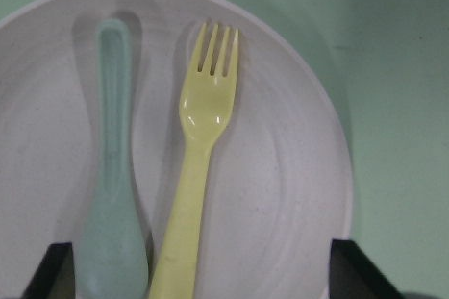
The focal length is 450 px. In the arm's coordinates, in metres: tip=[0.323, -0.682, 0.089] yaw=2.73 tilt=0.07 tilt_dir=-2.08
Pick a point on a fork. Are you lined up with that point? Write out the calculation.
Fork: at (208, 89)
Where the gripper would land: (190, 210)
Error right in the image ≈ 0.010 m
Error up in the image ≈ 0.057 m
Image right, in the arm's axes = (cos(yaw), sin(yaw)) = (cos(2.73), sin(2.73)) = (-0.916, 0.400)
Image up, in the arm's axes = (-sin(yaw), cos(yaw)) = (-0.400, -0.916)
Move = error right × image right + error up × image up = 0.010 × (-0.916, 0.400) + 0.057 × (-0.400, -0.916) = (-0.032, -0.048) m
Target = tip + move = (0.323, -0.682) + (-0.032, -0.048) = (0.291, -0.730) m
Length of the move = √((-0.032)² + (-0.048)²) = 0.058 m
Lined up (within 0.02 m)? 0.058 ≥ 0.02, so no
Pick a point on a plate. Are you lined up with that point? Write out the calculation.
Plate: at (5, 166)
Where the gripper would land: (190, 210)
Error right in the image ≈ -0.090 m
Error up in the image ≈ 0.022 m
Image right, in the arm's axes = (cos(yaw), sin(yaw)) = (cos(2.73), sin(2.73)) = (-0.916, 0.400)
Image up, in the arm's axes = (-sin(yaw), cos(yaw)) = (-0.400, -0.916)
Move = error right × image right + error up × image up = -0.090 × (-0.916, 0.400) + 0.022 × (-0.400, -0.916) = (0.074, -0.056) m
Target = tip + move = (0.323, -0.682) + (0.074, -0.056) = (0.397, -0.738) m
Length of the move = √(0.074² + (-0.056)²) = 0.093 m
Lined up (within 0.02 m)? 0.093 ≥ 0.02, so no
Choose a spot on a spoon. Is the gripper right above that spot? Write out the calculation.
Spoon: at (112, 257)
Where the gripper would land: (190, 210)
Error right in the image ≈ -0.039 m
Error up in the image ≈ -0.025 m
Image right, in the arm's axes = (cos(yaw), sin(yaw)) = (cos(2.73), sin(2.73)) = (-0.916, 0.400)
Image up, in the arm's axes = (-sin(yaw), cos(yaw)) = (-0.400, -0.916)
Move = error right × image right + error up × image up = -0.039 × (-0.916, 0.400) + (-0.025) × (-0.400, -0.916) = (0.046, 0.007) m
Target = tip + move = (0.323, -0.682) + (0.046, 0.007) = (0.369, -0.675) m
Length of the move = √(0.046² + 0.007²) = 0.047 m
Lined up (within 0.02 m)? 0.047 ≥ 0.02, so no
